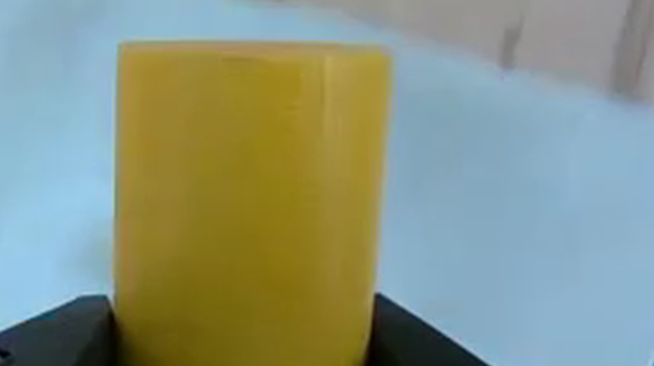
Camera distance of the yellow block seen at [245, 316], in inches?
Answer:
3.3
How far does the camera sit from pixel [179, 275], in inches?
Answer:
3.3
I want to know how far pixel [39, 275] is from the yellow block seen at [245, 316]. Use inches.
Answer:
6.6
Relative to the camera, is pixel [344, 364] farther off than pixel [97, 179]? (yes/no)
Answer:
No.
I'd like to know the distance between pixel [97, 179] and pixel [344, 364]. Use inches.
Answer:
6.3
